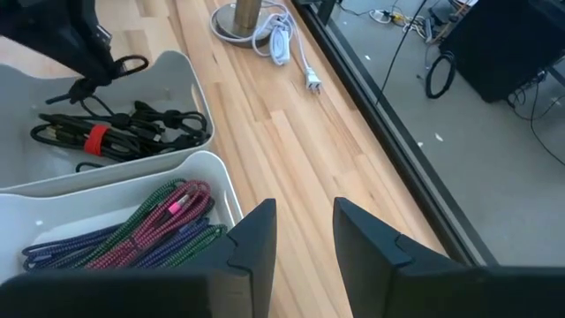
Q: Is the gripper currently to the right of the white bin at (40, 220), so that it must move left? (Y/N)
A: Y
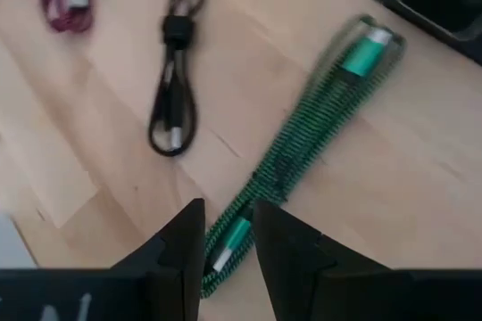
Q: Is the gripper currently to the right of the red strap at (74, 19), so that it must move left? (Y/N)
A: Y
